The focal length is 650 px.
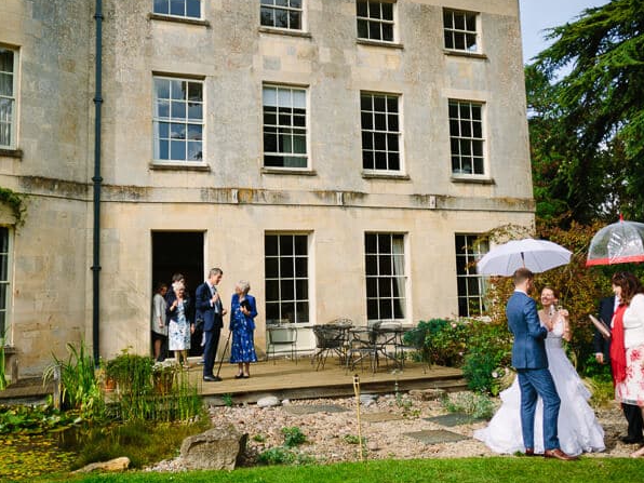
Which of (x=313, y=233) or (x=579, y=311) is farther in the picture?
(x=313, y=233)

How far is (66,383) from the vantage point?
1004cm

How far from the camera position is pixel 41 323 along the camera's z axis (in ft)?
41.8

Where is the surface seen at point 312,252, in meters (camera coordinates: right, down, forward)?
(-0.23, 0.24, 15.75)

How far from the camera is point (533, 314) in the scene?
22.7ft

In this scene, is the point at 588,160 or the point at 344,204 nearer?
the point at 344,204

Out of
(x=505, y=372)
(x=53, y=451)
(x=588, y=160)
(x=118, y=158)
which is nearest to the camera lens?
(x=53, y=451)

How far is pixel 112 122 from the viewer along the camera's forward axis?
14.1 m

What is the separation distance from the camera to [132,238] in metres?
14.1

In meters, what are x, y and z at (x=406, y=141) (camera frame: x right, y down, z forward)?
(2.22, -2.66, 17.01)

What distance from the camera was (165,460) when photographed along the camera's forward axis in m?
7.42

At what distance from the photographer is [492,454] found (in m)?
7.52

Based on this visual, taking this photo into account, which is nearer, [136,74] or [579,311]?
[579,311]

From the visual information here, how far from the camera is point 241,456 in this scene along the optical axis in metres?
7.16

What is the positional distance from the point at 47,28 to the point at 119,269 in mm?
5273

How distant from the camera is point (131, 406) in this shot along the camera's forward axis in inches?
362

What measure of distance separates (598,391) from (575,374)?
358 centimetres

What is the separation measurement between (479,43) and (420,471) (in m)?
14.6

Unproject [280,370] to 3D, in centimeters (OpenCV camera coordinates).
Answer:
(-85, 260, 1335)

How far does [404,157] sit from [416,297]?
12.0 ft

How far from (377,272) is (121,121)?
7189 millimetres

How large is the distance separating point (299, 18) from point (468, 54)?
490 centimetres

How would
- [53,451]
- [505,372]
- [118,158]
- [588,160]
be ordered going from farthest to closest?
[588,160]
[118,158]
[505,372]
[53,451]
